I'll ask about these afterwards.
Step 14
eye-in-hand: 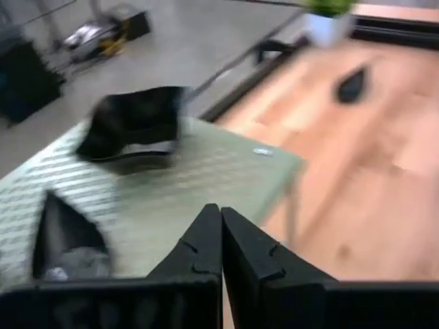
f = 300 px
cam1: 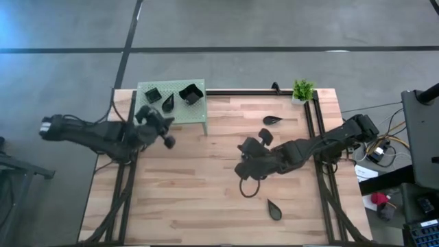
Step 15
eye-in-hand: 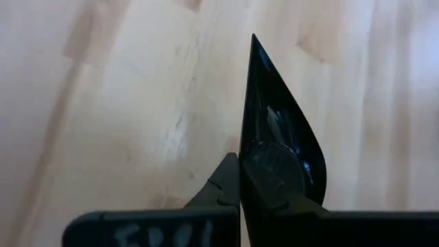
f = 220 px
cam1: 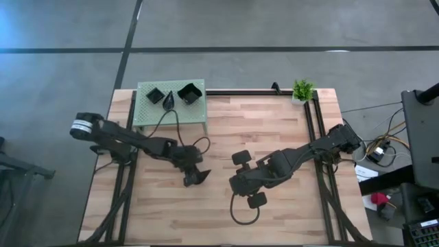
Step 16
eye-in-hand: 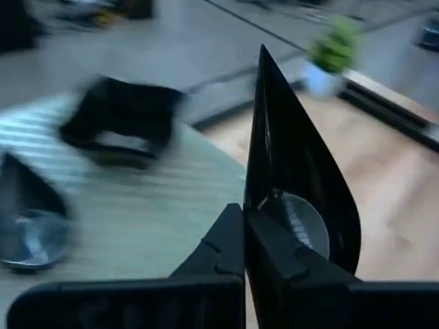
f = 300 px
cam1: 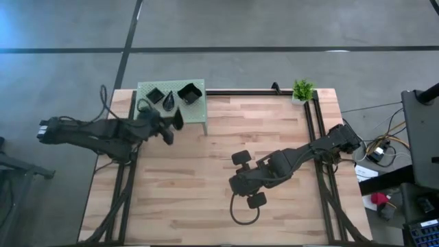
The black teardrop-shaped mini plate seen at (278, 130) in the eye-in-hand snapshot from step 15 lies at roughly 11.5 cm from the camera.
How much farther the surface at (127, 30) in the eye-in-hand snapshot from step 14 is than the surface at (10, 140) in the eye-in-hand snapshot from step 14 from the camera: 87.2 cm.
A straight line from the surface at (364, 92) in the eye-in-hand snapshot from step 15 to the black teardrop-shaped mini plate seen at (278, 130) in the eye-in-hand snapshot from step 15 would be 15.8 cm long.
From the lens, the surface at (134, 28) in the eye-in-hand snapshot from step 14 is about 304.4 cm away.
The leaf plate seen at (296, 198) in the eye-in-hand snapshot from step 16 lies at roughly 11.6 cm from the camera.
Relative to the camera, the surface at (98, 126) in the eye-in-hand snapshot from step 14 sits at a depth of 25.5 cm.
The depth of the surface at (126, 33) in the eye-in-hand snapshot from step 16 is 278.6 cm.
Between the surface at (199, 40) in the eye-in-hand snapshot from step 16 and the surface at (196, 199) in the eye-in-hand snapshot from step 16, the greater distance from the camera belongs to the surface at (199, 40) in the eye-in-hand snapshot from step 16.
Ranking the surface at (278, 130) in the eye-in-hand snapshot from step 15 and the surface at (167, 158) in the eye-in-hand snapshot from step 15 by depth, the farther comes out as the surface at (167, 158) in the eye-in-hand snapshot from step 15.
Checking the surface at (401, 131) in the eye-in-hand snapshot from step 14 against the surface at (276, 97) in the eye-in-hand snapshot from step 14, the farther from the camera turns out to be the surface at (276, 97) in the eye-in-hand snapshot from step 14.
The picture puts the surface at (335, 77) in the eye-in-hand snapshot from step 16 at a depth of 64.2 cm.
